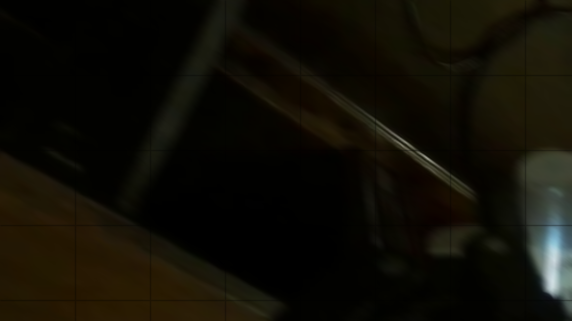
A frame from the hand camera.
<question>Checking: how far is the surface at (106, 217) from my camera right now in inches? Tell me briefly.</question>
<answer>Approximately 11.7 inches.</answer>
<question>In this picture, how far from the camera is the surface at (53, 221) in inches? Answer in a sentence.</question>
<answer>That's 11.5 inches.</answer>
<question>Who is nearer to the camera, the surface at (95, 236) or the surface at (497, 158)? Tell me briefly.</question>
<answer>The surface at (95, 236), it seems.</answer>
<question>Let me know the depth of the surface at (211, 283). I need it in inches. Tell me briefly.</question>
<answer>Maybe 12.1 inches.</answer>
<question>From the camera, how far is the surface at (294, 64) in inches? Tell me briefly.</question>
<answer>Roughly 20.8 inches from the viewpoint.</answer>
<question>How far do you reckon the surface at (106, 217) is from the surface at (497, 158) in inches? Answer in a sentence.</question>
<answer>They're about 14.5 inches apart.</answer>
